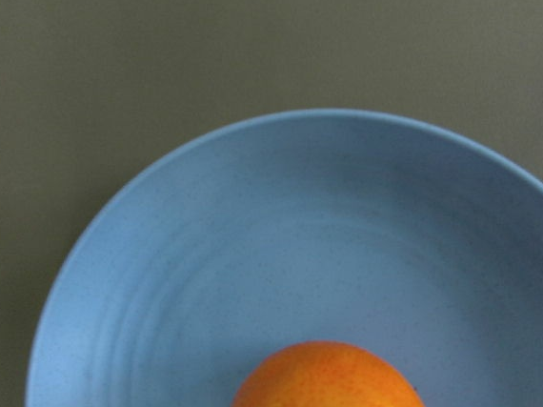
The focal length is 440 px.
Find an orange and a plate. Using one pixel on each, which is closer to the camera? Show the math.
Orange: pixel (314, 390), depth ≈ 13.5 cm
Plate: pixel (375, 231), depth ≈ 17.7 cm
Comparison: 13.5 < 17.7
Closer to the camera: orange
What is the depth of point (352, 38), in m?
0.187
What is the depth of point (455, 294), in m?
0.171
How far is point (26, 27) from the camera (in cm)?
21.7
